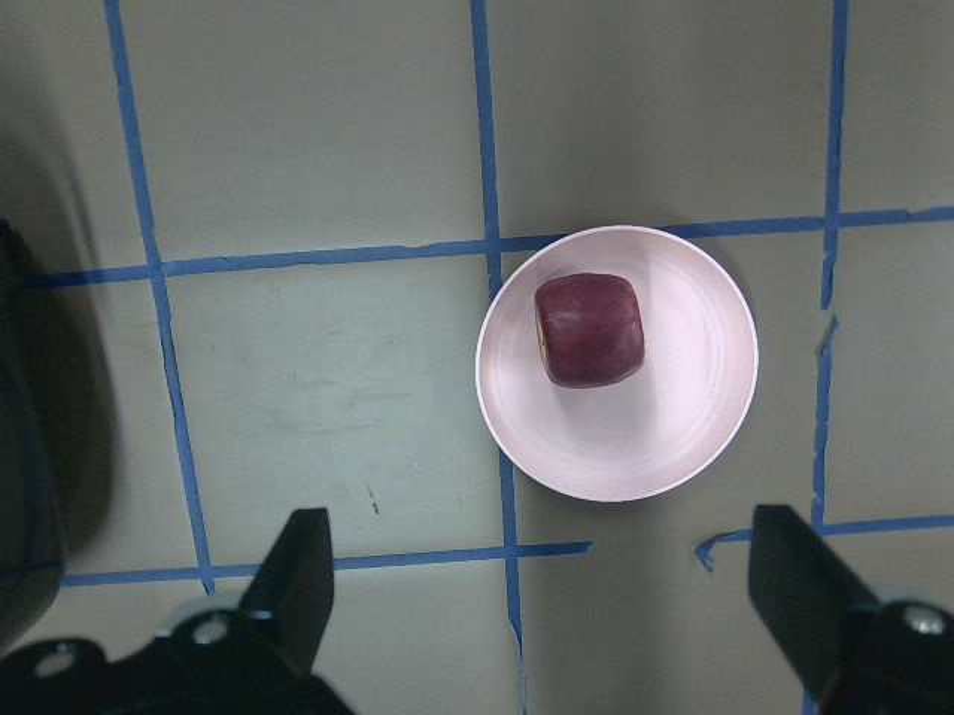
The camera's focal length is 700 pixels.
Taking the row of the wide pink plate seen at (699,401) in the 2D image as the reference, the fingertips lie below it.
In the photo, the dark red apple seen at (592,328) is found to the right of the gripper.
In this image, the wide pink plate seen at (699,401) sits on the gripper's right.
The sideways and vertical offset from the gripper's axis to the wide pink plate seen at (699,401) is 13.4 centimeters right and 6.7 centimeters down.
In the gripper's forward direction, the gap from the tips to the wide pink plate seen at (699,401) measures 34.6 centimeters.
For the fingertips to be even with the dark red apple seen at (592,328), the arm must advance 27.1 centimeters.
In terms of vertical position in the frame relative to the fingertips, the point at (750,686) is further down.
